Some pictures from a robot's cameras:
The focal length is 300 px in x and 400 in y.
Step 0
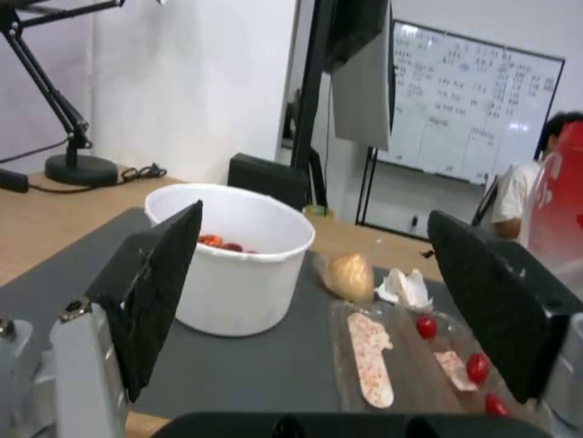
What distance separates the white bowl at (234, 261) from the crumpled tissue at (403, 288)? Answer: The actual distance between the white bowl at (234, 261) and the crumpled tissue at (403, 288) is close to 13.3 inches.
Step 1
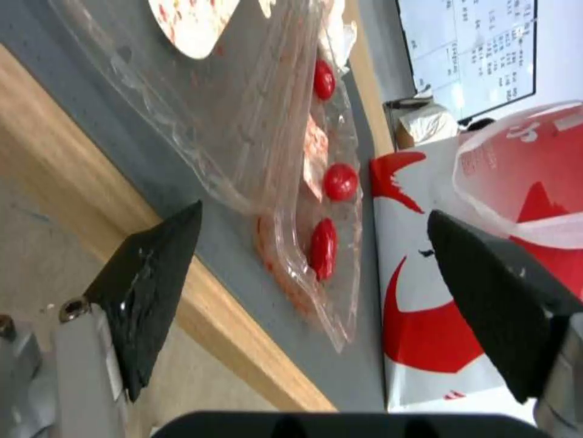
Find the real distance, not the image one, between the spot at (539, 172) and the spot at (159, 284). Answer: The spot at (539, 172) and the spot at (159, 284) sit about 13.8 inches from each other.
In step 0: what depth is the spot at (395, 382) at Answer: The depth at the spot at (395, 382) is 13.4 inches.
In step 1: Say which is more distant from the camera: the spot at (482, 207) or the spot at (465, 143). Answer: Between the spot at (482, 207) and the spot at (465, 143), the greater distance from the camera belongs to the spot at (465, 143).
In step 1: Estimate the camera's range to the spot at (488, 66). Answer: Along the camera's viewing axis, the spot at (488, 66) is 106.3 inches out.
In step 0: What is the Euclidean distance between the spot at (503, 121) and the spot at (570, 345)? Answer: The distance separating the spot at (503, 121) and the spot at (570, 345) is roughly 138.4 inches.
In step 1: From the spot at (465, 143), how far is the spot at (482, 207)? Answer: The distance separating the spot at (465, 143) and the spot at (482, 207) is roughly 4.2 inches.
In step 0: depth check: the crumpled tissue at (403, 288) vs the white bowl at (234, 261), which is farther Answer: Measured from the camera, the farther of the crumpled tissue at (403, 288) and the white bowl at (234, 261) is the crumpled tissue.
